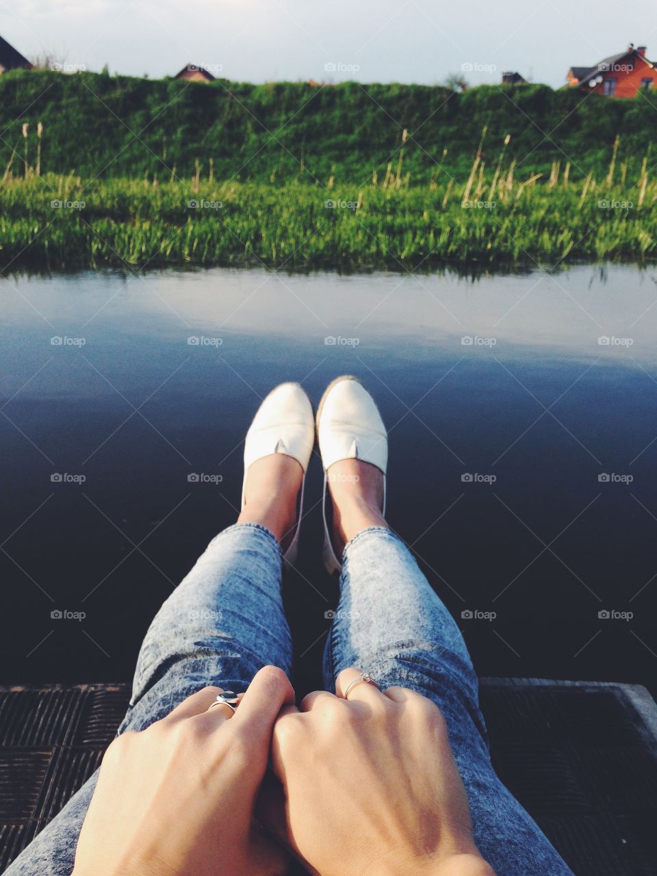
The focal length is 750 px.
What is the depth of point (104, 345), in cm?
94.3
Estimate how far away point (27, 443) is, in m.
0.77
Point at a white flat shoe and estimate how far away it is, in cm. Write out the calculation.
Location: (349, 440)
Edges: (335, 571), (354, 378)
Apparent size = sqrt((354 - 335)^2 + (571 - 378)^2) = 194 px
True size: about 21.0 cm
Distance from the camera = focal length * true size / apparent size = 750 * 21.0 / 194 = 81.2 cm
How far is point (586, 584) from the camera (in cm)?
64.7
